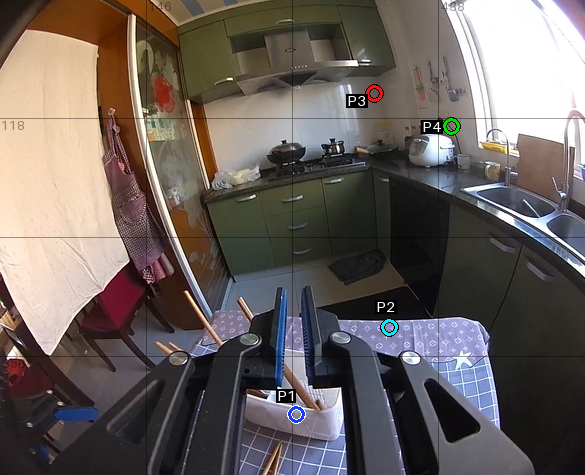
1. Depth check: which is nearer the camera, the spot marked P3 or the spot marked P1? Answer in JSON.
{"value": "spot marked P1"}
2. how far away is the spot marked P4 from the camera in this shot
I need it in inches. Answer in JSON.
{"value_in": 46}
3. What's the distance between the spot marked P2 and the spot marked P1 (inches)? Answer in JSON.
{"value_in": 12}
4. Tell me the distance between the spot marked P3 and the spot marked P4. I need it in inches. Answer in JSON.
{"value_in": 38}
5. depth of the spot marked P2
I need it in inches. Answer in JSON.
{"value_in": 15}
